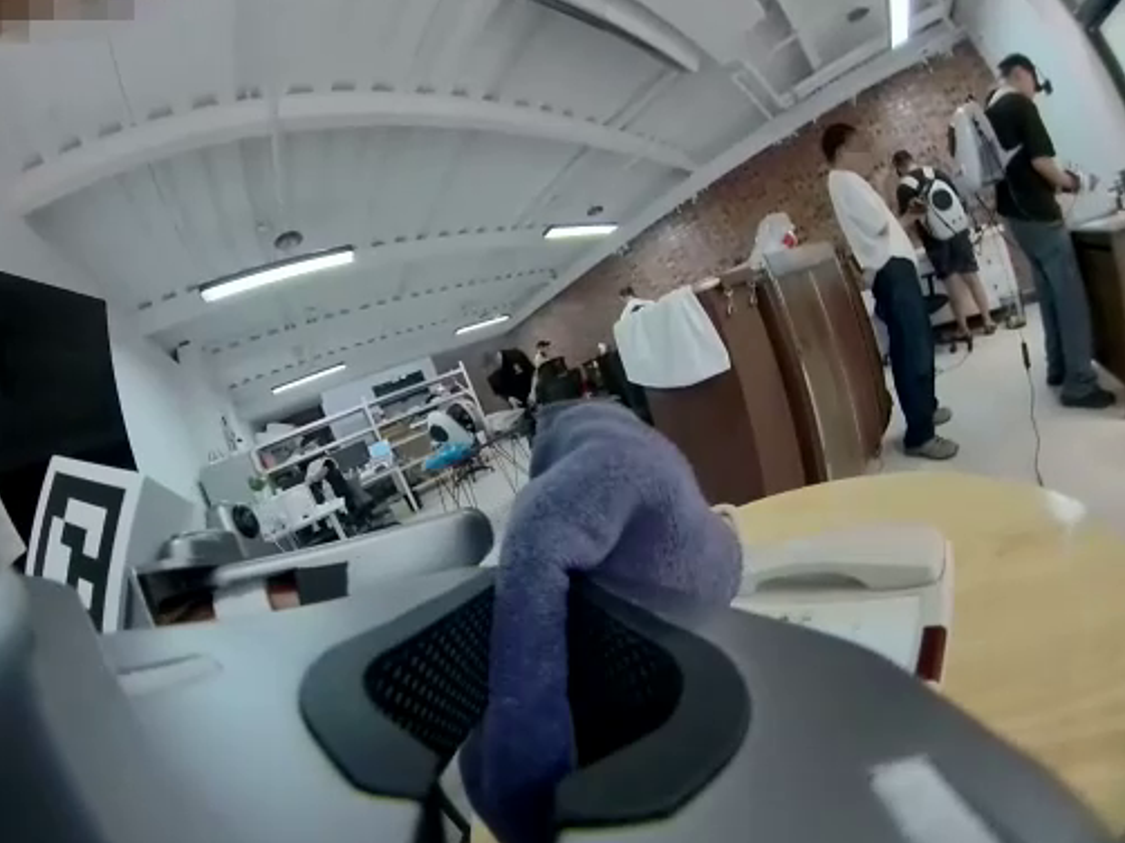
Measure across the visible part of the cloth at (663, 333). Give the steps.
Real size ≈ 23.8 cm
Opposite edges: (652, 304), (686, 387)
Size in the image = √((686 - 652)² + (387 - 304)²) = 90 px
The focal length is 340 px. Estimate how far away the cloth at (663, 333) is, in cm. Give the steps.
Depth = focal length × real size / size in the image = 340 × 23.8 / 90 = 89.9 cm
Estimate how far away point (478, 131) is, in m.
2.04
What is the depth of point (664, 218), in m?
4.00
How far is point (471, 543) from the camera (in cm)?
12.7
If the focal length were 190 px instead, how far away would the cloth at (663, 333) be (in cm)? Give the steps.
Depth = focal length × real size / size in the image = 190 × 23.8 / 90 = 50.2 cm
